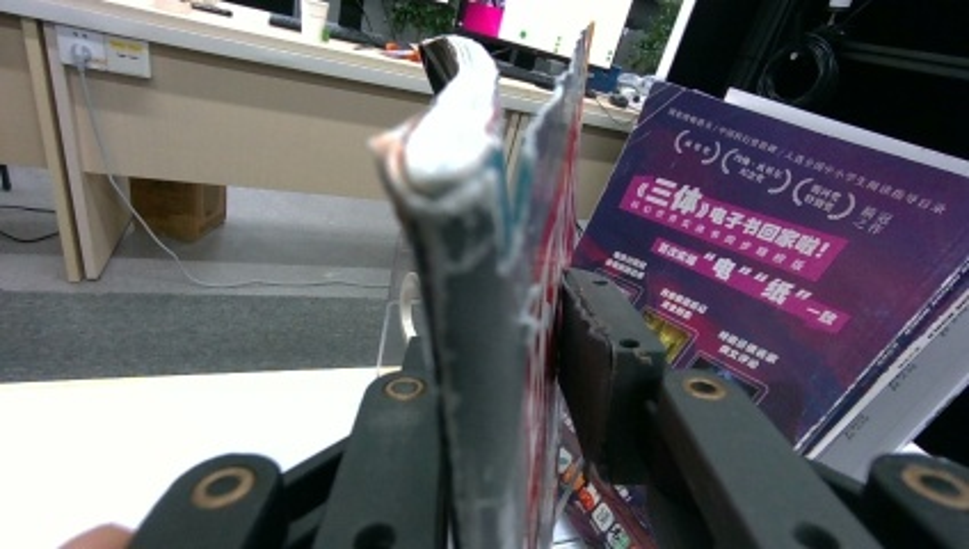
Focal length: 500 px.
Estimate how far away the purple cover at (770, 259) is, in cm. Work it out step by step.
Physical size ≈ 18.6 cm
Edges: (608, 181), (915, 329)
Size in the image = √((915 − 608)² + (329 − 181)²) = 341 px
Depth = focal length × physical size ÷ size in the image = 500 × 18.6 ÷ 341 = 27.3 cm
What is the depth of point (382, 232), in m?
2.15
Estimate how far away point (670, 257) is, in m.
0.30
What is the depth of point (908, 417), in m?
0.25
